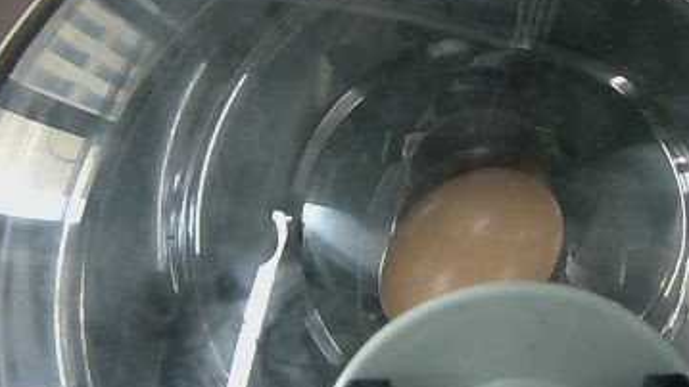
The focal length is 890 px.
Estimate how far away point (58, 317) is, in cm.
20.2
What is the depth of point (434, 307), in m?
0.146
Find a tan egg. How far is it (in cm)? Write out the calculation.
Location: (488, 227)
Edge pixels: (384, 256), (561, 213)
Apparent size = √((561 - 384)² + (256 - 213)²) = 182 px
Physical size ≈ 5.4 cm
Depth = focal length × physical size / apparent size = 890 × 5.4 / 182 = 26.4 cm
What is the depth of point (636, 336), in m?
0.146
